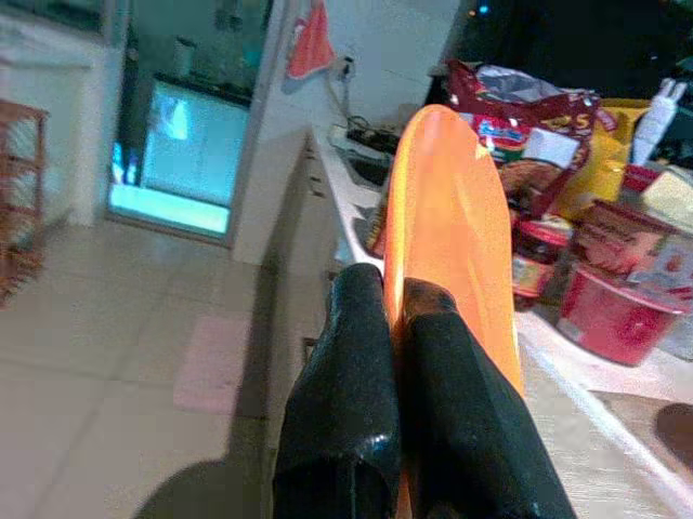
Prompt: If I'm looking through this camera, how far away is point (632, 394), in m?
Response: It's roughly 0.448 metres from the lens.

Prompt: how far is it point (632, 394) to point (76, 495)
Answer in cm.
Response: Approximately 104.8 centimetres.

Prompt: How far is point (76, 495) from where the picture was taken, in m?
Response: 0.915 metres from the camera.

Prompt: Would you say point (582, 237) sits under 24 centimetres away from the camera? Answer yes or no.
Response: no

